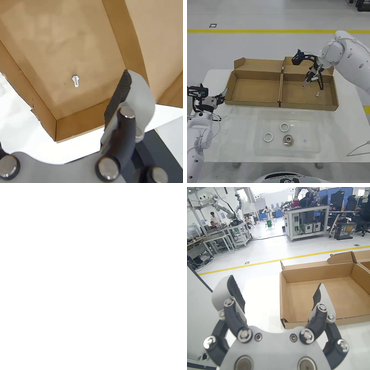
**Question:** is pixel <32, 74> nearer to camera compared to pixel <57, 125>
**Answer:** yes

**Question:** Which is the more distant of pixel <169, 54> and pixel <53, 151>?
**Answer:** pixel <53, 151>

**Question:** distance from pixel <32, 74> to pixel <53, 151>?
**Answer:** 26.9 centimeters

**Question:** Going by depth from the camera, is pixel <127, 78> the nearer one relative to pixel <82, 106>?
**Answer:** yes

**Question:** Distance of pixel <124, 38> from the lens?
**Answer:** 23.8 centimeters

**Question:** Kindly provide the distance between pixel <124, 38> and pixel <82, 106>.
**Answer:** 18.1 centimeters

